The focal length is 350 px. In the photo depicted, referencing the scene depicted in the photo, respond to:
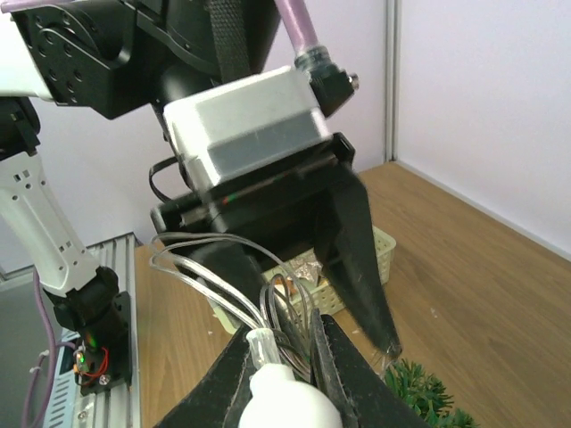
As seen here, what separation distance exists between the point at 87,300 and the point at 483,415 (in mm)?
532

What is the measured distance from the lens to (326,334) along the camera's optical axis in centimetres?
8.0

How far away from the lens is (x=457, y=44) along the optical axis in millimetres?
679

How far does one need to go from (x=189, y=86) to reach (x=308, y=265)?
18.38 inches

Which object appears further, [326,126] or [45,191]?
[45,191]

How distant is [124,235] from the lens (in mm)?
840

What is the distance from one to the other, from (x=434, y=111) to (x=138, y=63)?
2.455 ft

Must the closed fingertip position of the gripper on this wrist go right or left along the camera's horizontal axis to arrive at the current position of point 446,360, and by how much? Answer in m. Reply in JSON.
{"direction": "right", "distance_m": 0.214}

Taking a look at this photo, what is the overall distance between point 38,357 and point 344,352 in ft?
2.24

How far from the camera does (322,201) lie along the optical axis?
0.535ft

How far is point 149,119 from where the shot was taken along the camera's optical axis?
731 mm

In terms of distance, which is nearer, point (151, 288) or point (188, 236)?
point (188, 236)

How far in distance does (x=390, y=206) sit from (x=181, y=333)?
19.85 inches

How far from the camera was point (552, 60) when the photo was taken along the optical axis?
1.742 feet

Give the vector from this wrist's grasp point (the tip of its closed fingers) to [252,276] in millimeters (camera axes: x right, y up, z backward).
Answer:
(-14, 9, -42)

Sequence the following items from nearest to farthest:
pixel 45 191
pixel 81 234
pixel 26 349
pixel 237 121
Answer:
pixel 237 121
pixel 45 191
pixel 26 349
pixel 81 234

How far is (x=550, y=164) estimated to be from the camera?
587 mm

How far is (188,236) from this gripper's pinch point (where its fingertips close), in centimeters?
6.8

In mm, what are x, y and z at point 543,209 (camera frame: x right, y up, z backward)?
(465, 10, -625)

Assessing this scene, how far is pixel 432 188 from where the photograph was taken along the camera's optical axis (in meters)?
0.81

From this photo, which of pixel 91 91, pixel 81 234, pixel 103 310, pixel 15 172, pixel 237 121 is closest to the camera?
pixel 237 121

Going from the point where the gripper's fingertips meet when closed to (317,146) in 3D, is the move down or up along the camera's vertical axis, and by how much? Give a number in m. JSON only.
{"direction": "up", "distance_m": 0.053}

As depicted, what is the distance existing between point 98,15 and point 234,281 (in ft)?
0.57

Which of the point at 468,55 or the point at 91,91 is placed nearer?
the point at 91,91

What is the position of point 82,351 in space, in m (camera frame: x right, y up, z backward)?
(-0.322, -0.215, -0.544)

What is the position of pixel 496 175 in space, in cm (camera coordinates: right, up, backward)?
(42.2, 8.1, -69.6)

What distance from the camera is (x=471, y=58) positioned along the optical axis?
2.167ft
